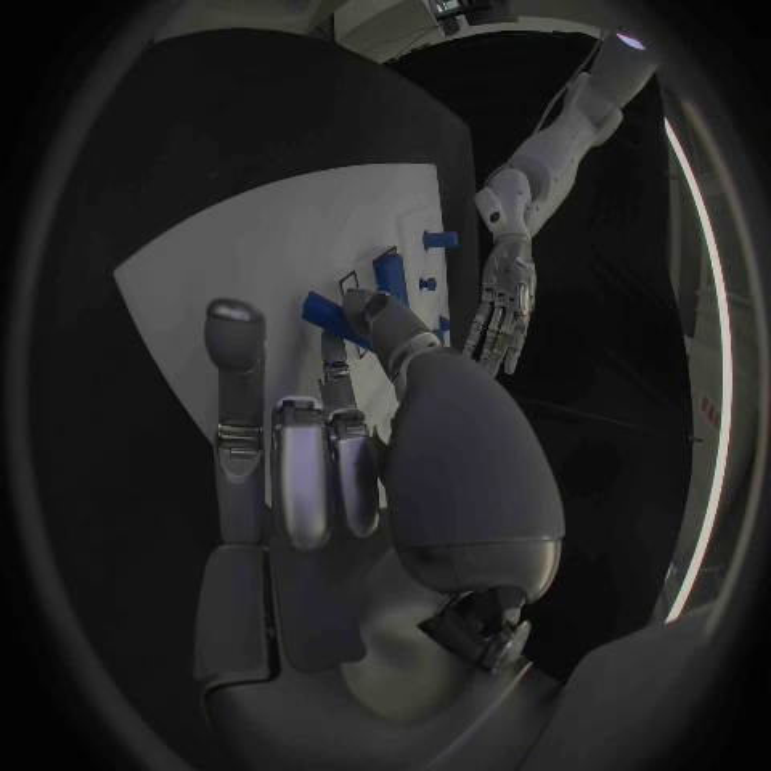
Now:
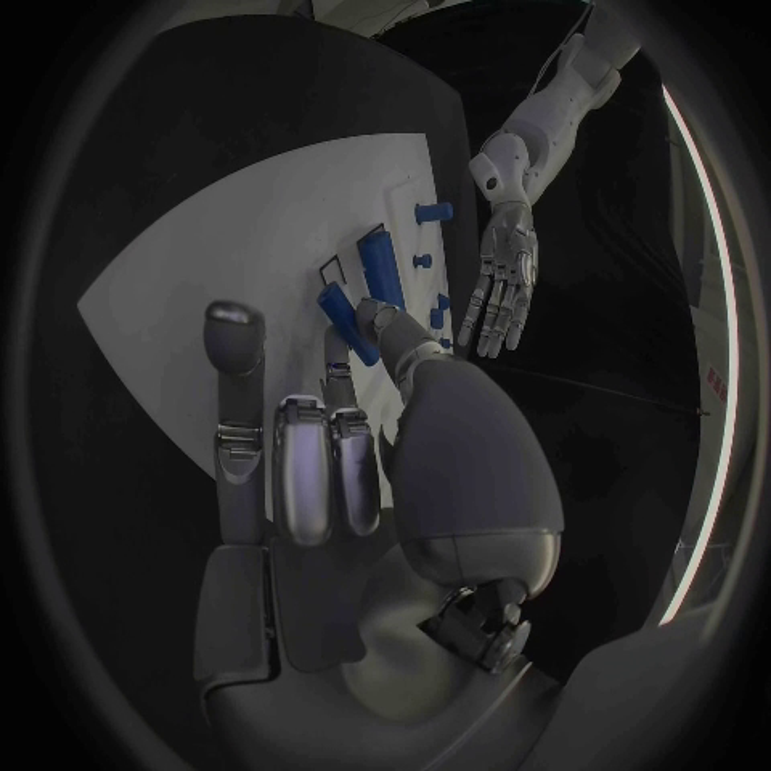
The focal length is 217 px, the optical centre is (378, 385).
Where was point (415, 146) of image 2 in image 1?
[425, 176]
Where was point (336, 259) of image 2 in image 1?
[354, 275]
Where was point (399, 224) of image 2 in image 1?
[408, 248]
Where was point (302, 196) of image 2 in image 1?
[326, 214]
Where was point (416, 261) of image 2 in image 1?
[422, 283]
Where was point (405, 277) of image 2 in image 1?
[412, 297]
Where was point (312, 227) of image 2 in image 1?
[333, 243]
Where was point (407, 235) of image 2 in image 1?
[415, 259]
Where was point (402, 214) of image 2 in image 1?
[411, 239]
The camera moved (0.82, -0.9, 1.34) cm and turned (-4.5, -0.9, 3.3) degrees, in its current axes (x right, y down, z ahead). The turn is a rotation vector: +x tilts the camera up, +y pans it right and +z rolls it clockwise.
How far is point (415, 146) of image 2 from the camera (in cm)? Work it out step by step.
Match in image 1: (425, 176)
Lens distortion: too large to triangulate
Depth by eye ≈ 21.9 cm
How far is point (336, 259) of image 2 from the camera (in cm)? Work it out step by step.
Match in image 1: (354, 275)
Lens distortion: too large to triangulate
Depth by eye ≈ 14.0 cm
